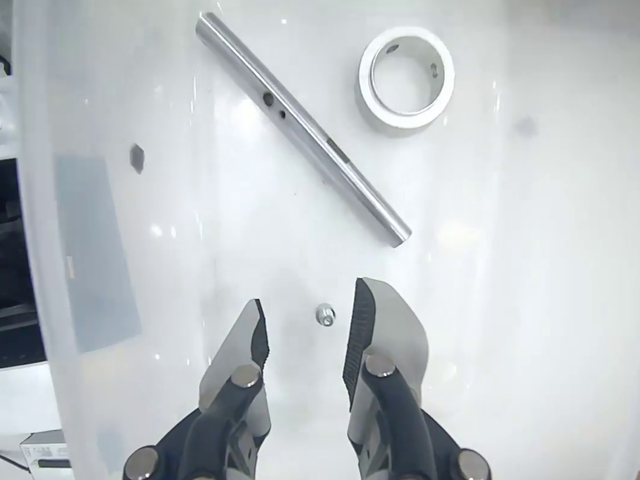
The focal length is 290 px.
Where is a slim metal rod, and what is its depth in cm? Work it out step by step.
Position in the image: (267, 91)
Edges: (199, 18), (405, 240)
Span in the image = √((405 - 199)² + (240 - 18)²) = 303 px
Actual span ≈ 17.1 cm
Distance from the camera = focal length × actual span / span in the image = 290 × 17.1 / 303 = 16.4 cm
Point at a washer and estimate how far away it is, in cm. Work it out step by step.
Position in the image: (417, 42)
Edges: (358, 81), (453, 81)
Span in the image = 453 - 358 = 95 px
Actual span ≈ 5.2 cm
Distance from the camera = focal length × actual span / span in the image = 290 × 5.2 / 95 = 15.9 cm
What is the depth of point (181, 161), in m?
0.168
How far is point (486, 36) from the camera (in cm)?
16.2
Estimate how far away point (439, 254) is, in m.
0.188
